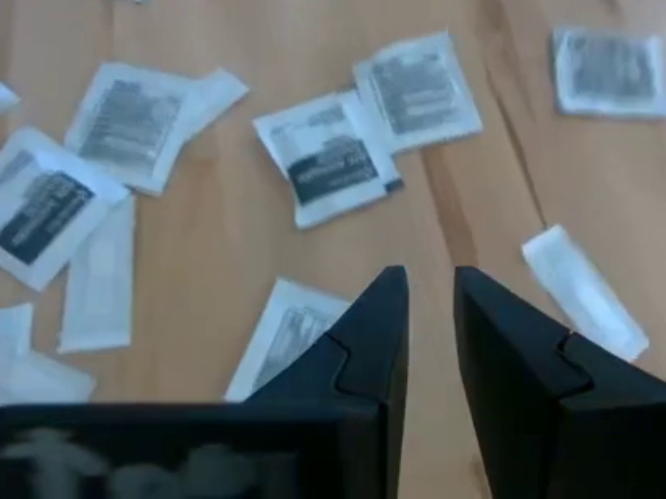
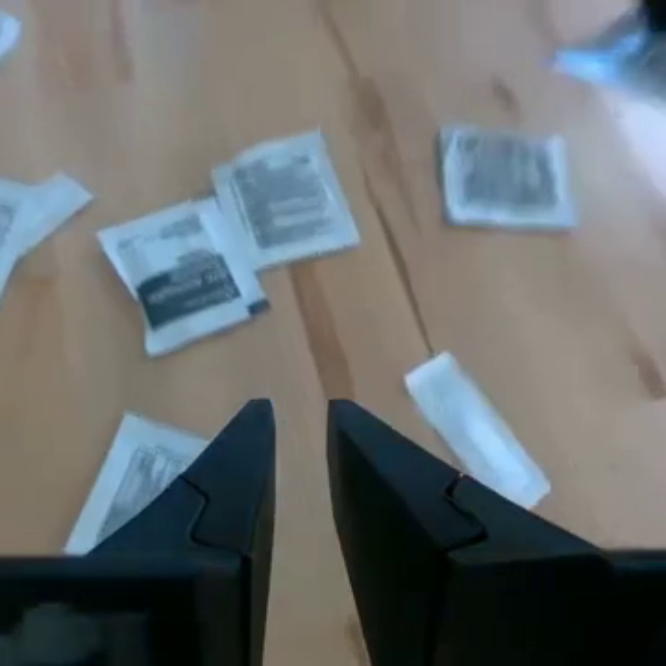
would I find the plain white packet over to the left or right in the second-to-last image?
right
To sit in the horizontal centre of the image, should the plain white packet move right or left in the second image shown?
left
